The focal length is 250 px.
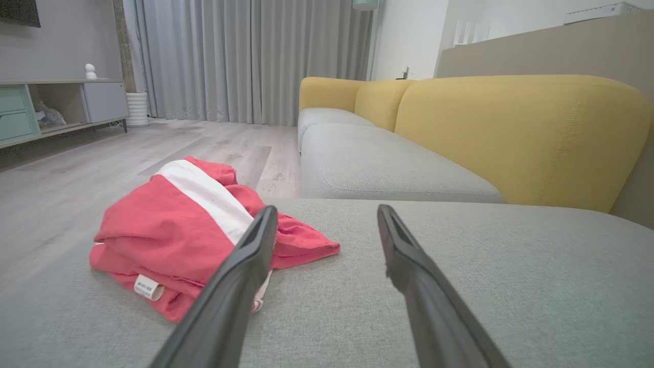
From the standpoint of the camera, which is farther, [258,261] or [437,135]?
[437,135]

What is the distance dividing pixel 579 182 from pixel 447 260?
2.137 ft

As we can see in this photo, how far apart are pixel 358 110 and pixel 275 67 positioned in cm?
153.3

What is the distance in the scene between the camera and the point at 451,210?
1.500 ft

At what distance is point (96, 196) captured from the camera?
3.912ft

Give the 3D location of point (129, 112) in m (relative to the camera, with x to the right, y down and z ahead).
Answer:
(-1.966, -0.824, 2.405)

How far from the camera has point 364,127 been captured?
60.58 inches

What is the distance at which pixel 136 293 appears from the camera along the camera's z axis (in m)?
0.234

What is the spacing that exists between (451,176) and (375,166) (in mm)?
229

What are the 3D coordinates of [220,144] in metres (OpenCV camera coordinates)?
(-0.977, -0.461, 2.273)

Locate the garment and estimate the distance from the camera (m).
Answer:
(188,230), 0.218 m

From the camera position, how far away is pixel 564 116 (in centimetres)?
61.5

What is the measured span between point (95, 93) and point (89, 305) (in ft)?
8.579

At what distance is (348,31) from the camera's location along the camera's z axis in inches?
129.44

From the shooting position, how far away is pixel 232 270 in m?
0.073

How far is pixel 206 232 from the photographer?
0.734ft

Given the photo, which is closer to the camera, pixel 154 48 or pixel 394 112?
pixel 394 112

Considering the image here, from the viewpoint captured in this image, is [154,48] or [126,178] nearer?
[126,178]
